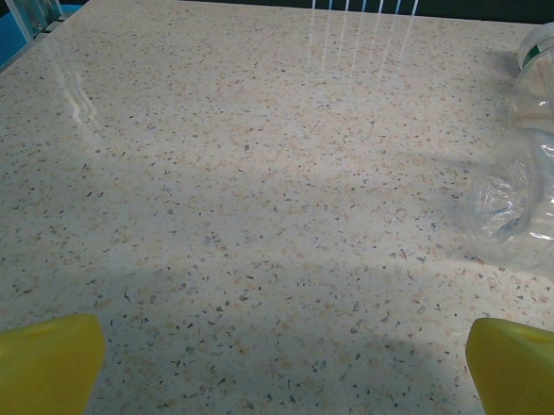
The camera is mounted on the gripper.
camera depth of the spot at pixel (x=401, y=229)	204 mm
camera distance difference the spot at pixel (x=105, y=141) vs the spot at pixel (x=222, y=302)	75 mm
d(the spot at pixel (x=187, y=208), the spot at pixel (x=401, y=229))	121 mm
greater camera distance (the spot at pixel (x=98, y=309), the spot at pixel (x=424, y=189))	the spot at pixel (x=424, y=189)
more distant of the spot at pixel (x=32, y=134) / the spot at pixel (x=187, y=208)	the spot at pixel (x=32, y=134)
